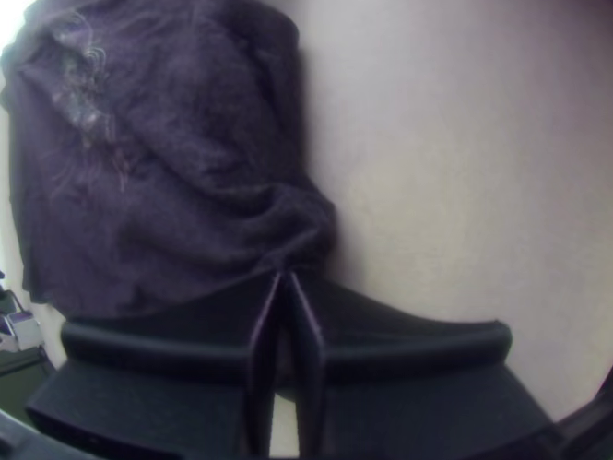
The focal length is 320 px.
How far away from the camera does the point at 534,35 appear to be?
80 millimetres

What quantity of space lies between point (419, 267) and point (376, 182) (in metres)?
0.038

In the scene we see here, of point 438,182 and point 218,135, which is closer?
point 438,182

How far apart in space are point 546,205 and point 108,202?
0.797 ft

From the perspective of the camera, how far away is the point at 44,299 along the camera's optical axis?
31.6 centimetres

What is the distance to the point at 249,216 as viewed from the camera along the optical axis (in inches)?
5.48

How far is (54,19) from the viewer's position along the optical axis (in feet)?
0.633

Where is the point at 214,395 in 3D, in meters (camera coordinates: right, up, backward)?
(-0.012, -0.023, -0.037)

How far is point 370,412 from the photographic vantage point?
36 mm

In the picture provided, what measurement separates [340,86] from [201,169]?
0.072m

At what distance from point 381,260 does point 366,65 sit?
0.259 ft

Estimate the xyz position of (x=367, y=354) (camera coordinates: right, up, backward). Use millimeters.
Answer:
(8, -17, -39)

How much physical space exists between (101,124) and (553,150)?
10.19 inches

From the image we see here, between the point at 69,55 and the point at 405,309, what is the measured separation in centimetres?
33.1

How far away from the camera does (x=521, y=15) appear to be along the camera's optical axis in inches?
3.14

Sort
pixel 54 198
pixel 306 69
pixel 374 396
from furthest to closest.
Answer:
pixel 54 198, pixel 306 69, pixel 374 396

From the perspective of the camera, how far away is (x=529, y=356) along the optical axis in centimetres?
10.5

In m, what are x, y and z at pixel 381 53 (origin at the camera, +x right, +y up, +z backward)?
(0.031, 0.069, -0.109)

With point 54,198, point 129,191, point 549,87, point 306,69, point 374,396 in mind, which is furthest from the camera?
point 54,198

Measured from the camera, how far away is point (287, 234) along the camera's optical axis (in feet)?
0.434

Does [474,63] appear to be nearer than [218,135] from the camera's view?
Yes

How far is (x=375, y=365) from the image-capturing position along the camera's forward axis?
0.130ft

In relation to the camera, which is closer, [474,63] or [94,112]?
[474,63]
